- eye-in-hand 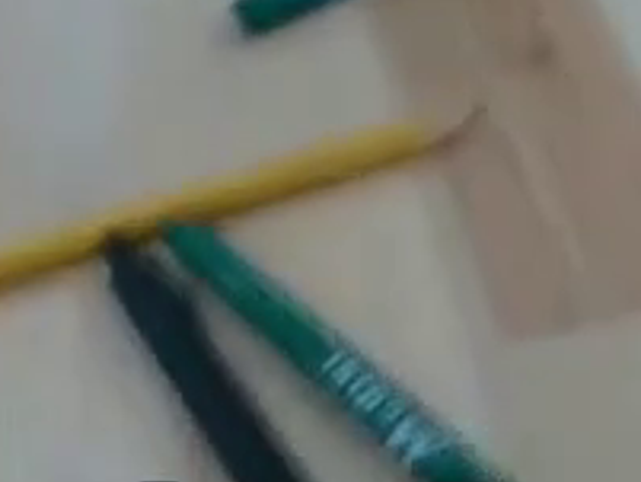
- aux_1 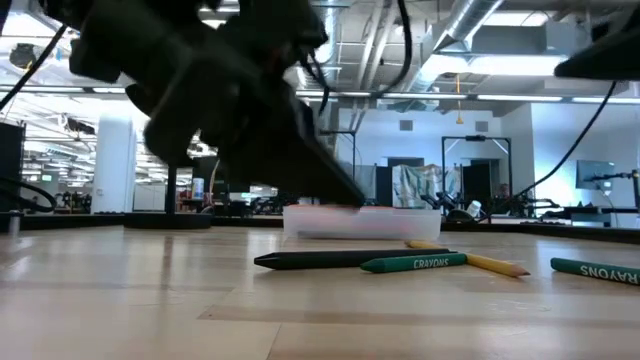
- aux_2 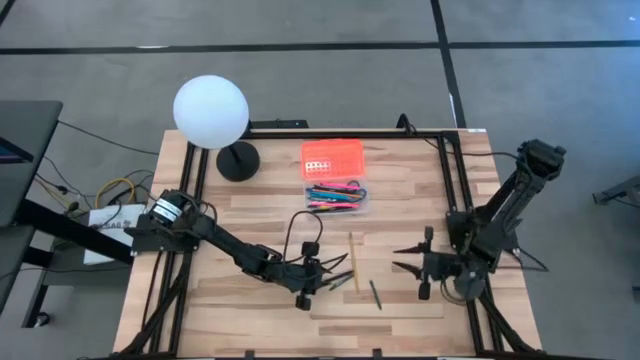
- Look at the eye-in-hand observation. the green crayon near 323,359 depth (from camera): 16.4 centimeters
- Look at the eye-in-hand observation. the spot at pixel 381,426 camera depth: 15.7 centimeters
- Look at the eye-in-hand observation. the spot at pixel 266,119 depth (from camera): 20.5 centimeters
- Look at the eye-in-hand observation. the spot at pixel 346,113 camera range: 20.4 centimeters
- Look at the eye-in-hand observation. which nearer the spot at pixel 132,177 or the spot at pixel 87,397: the spot at pixel 87,397
